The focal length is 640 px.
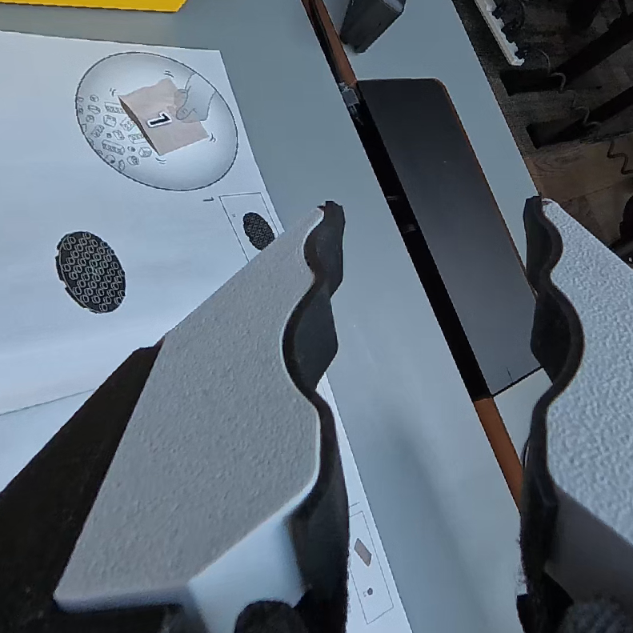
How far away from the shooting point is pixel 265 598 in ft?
0.24

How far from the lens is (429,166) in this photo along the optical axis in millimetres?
488

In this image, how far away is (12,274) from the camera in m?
0.32

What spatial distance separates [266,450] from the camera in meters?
0.08

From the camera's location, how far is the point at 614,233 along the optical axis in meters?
1.95

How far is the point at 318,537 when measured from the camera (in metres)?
0.08

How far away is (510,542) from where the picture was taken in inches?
16.73

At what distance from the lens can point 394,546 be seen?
0.38m

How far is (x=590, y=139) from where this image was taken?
2.02m
